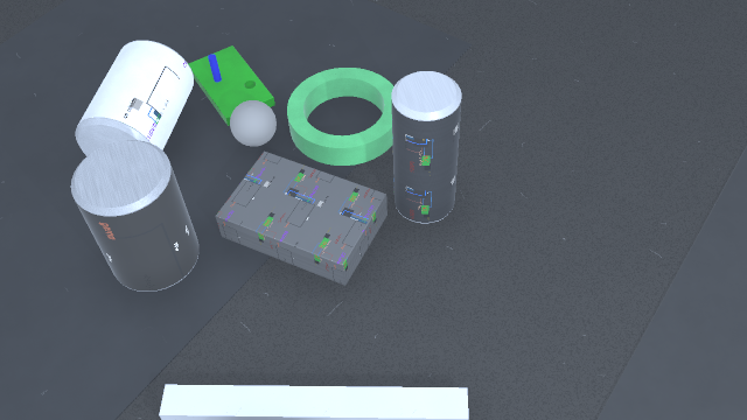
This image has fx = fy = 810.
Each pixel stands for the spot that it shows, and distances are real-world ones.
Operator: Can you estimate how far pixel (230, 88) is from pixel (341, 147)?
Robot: 14.8 centimetres
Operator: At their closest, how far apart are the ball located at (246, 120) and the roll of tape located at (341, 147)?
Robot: 1.1 centimetres
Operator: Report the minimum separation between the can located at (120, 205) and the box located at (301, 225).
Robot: 2.0 centimetres
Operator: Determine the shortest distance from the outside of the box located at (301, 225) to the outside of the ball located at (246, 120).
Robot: 2.4 centimetres
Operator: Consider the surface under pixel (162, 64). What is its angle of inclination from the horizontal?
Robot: 37 degrees
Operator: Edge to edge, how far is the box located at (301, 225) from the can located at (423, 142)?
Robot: 1.0 centimetres
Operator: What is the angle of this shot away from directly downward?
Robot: 38 degrees
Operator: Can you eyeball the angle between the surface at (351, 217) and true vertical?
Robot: 90 degrees
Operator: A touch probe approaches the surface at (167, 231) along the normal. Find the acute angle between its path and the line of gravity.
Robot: 90 degrees
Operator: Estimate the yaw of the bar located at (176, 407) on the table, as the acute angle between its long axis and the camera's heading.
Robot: 85 degrees
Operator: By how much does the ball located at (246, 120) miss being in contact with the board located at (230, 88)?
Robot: 1.2 centimetres
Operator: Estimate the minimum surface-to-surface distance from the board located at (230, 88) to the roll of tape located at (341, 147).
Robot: 2.2 centimetres
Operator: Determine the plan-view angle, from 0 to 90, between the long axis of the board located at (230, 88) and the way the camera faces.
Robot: 29 degrees
